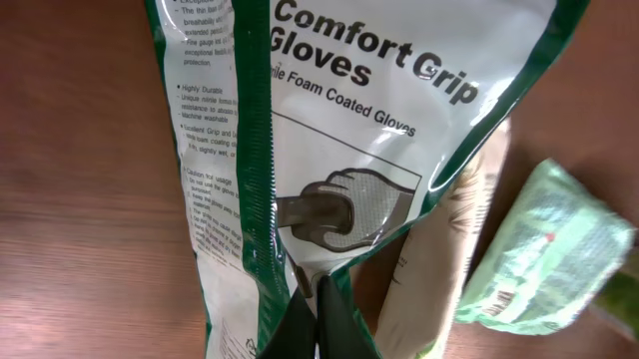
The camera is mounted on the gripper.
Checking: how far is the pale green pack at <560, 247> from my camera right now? 8.6 inches
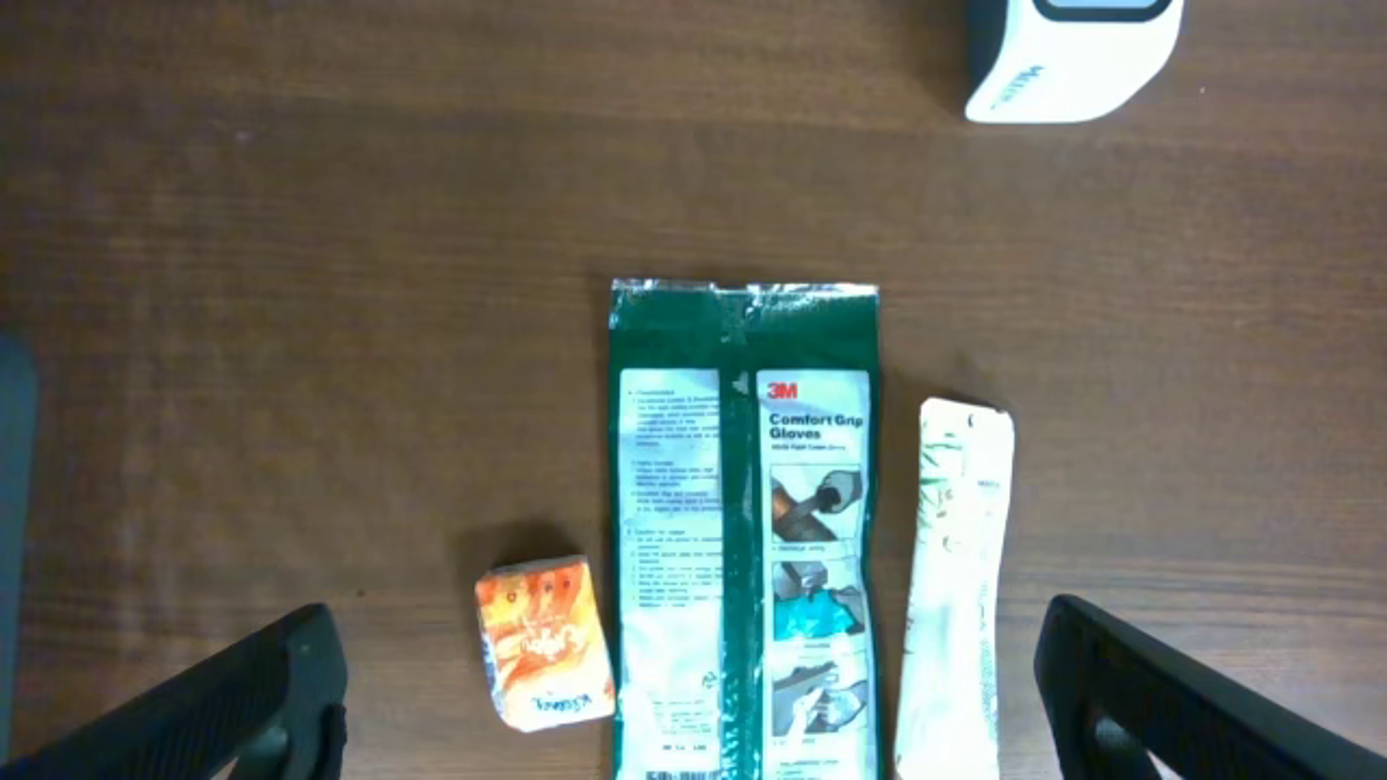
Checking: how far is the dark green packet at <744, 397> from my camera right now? 14.2 inches
